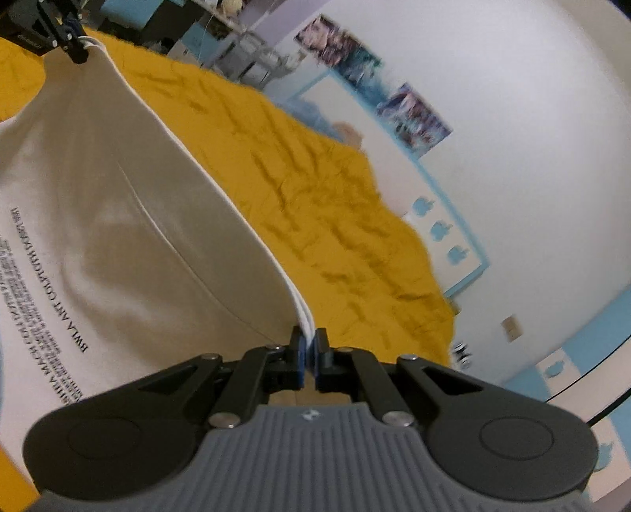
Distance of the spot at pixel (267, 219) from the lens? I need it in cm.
70.5 cm.
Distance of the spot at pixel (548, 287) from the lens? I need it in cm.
129.0 cm.
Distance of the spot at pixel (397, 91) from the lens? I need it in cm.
145.9 cm.
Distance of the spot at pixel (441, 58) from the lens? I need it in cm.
130.9 cm.
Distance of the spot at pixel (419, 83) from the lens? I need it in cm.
140.0 cm.
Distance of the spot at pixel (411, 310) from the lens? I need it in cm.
105.0 cm.
